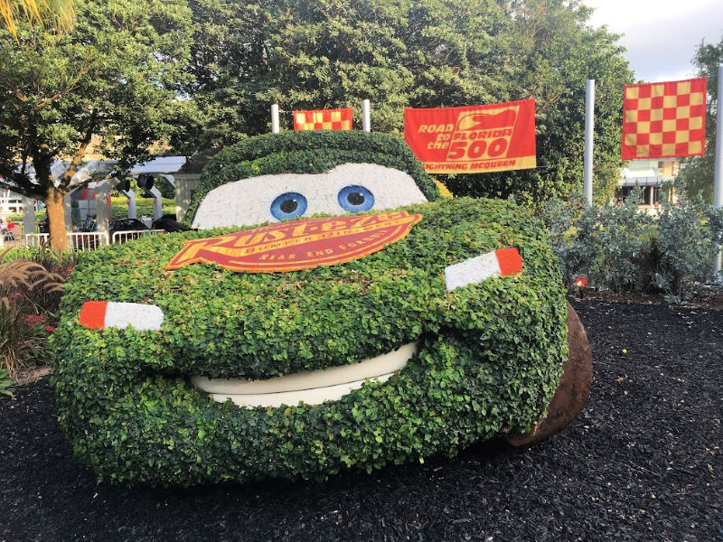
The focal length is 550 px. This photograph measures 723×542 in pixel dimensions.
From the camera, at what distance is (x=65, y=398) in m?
2.07

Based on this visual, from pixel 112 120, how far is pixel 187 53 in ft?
8.53

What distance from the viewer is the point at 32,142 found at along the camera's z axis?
11625 millimetres

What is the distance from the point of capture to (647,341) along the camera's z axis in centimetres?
429

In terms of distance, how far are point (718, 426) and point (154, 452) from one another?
2778 mm

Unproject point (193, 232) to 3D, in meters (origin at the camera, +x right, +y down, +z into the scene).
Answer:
(-0.90, -0.21, 2.96)

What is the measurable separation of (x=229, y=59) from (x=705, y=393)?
51.9 feet

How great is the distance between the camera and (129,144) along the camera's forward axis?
13086 millimetres

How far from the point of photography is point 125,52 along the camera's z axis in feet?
36.3

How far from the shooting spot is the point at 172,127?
12984 millimetres

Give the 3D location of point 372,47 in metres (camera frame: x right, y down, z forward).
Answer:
(0.30, -5.91, 14.59)

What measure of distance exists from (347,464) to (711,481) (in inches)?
64.8

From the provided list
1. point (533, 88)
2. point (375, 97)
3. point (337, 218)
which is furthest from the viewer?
point (533, 88)

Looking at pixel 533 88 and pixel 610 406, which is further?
pixel 533 88

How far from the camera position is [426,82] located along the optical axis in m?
15.5

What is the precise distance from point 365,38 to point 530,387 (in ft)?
46.2

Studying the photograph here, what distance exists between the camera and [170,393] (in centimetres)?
203

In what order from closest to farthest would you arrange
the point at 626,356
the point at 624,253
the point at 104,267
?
the point at 104,267 → the point at 626,356 → the point at 624,253

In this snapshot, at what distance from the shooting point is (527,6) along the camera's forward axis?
18.8m

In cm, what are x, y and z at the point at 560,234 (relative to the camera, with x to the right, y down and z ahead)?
(223, -41, 618)

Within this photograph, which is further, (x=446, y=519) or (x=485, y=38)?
(x=485, y=38)

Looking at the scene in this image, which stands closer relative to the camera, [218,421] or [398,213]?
[218,421]

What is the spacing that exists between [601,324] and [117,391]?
4.06 metres
